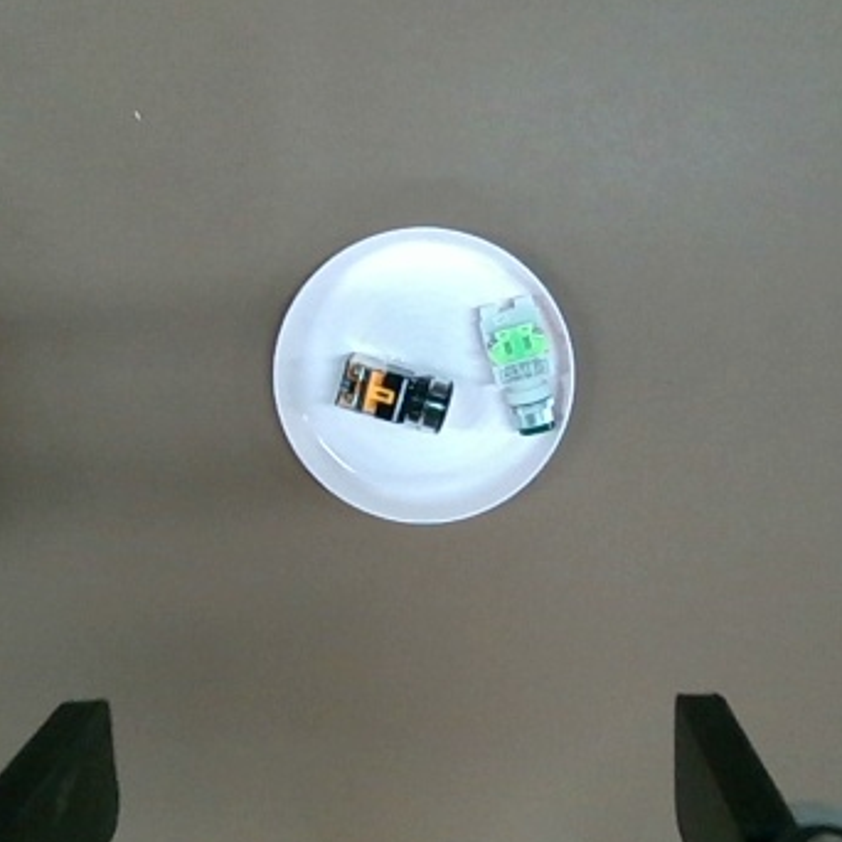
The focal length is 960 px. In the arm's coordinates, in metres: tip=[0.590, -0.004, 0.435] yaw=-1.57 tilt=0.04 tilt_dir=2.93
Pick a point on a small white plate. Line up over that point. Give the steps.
Small white plate: at (397, 296)
Spot straight below the gripper: (438, 354)
Error right in the picture ≈ -0.024 m
Error up in the picture ≈ 0.036 m
Picture right, in the arm's axes = (cos(yaw), sin(yaw)) = (cos(-1.57), sin(-1.57)) = (0.001, -1.000)
Picture up, in the arm's axes = (-sin(yaw), cos(yaw)) = (1.000, 0.001)
Move = error right × picture right + error up × picture up = -0.024 × (0.001, -1.000) + 0.036 × (1.000, 0.001) = (0.036, 0.024) m
Goal = tip + move = (0.590, -0.004) + (0.036, 0.024) = (0.626, 0.020) m
Distance to move = √(0.036² + 0.024²) = 0.043 m
Lined up already (within 0.02 m)? 0.043 ≥ 0.02, so no
